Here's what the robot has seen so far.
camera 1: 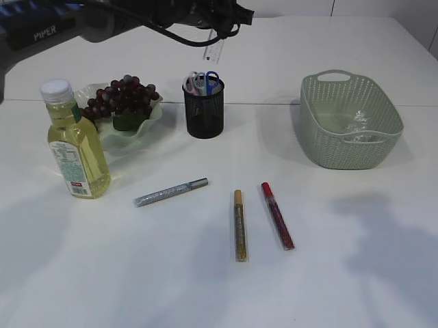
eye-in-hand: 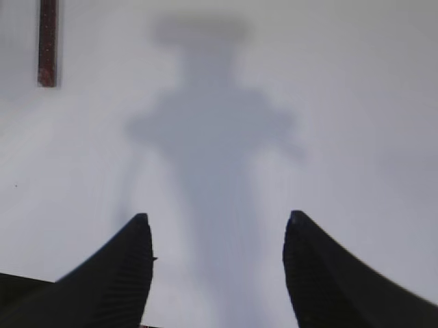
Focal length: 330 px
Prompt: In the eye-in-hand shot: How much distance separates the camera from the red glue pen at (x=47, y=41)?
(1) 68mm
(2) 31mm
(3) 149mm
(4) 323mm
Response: 4

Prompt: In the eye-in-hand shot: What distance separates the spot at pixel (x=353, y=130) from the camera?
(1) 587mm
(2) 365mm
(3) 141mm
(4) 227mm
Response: 2

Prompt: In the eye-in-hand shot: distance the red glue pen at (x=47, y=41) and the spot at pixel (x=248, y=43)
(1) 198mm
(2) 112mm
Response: 1

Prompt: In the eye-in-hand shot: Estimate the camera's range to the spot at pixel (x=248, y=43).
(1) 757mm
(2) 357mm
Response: 2

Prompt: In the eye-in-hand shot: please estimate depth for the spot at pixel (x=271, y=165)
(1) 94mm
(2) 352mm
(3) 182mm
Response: 2

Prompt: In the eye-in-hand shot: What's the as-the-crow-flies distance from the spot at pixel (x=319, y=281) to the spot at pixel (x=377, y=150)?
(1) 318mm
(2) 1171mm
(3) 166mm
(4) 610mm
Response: 1

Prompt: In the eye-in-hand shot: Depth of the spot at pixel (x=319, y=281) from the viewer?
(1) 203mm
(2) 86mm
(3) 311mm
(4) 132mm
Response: 2

